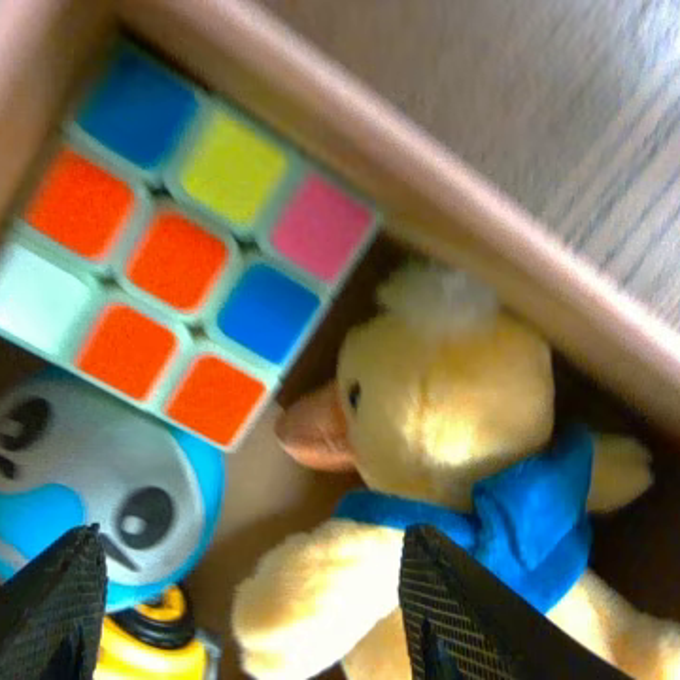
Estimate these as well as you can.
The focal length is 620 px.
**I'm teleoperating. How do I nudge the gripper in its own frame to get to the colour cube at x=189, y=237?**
Left 1.1 centimetres, then up 4.0 centimetres, then forward 3.7 centimetres

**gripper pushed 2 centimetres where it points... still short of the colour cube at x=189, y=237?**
Yep

